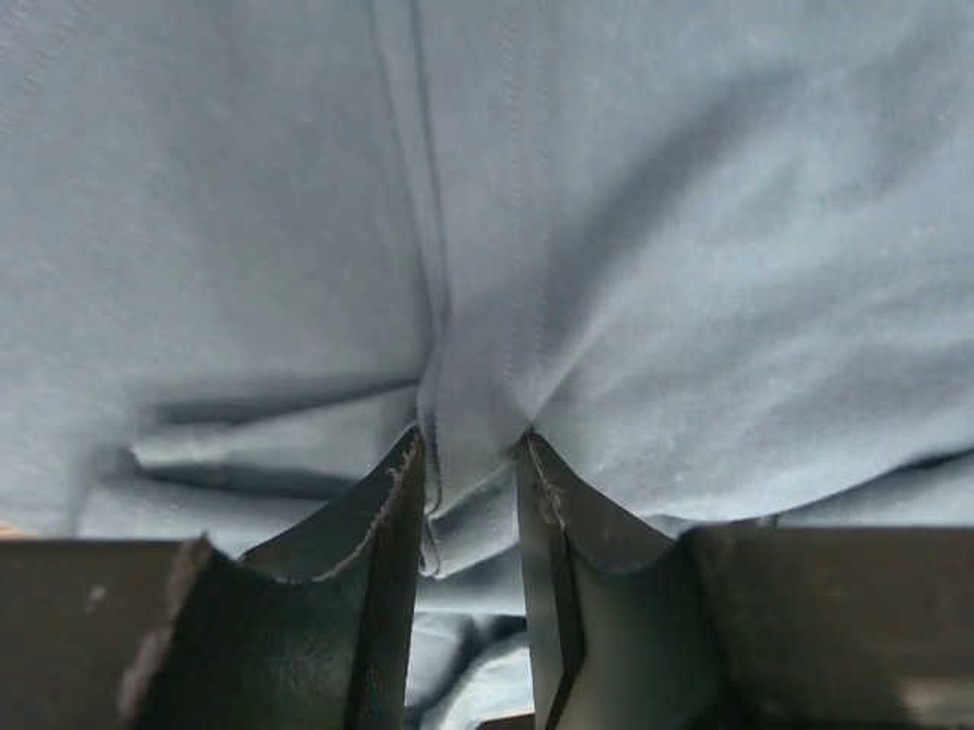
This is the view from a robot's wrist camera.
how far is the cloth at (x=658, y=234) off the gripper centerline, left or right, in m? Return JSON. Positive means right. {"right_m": 0.038}
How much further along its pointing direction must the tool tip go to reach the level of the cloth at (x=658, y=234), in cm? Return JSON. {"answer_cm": 1.8}
